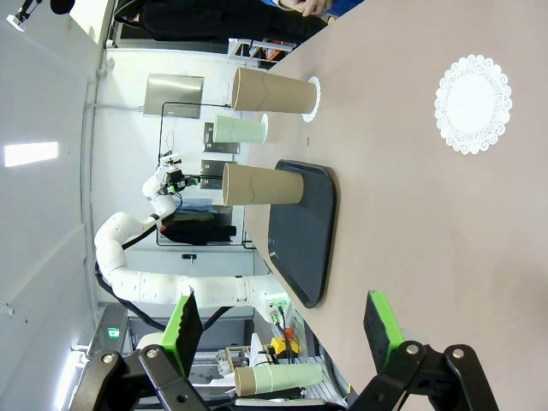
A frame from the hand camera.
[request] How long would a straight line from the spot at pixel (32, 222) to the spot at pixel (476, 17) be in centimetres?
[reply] 312.8
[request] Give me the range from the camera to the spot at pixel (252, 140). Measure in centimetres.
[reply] 95.5
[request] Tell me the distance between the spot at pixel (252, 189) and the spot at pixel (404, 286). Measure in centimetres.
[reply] 35.1
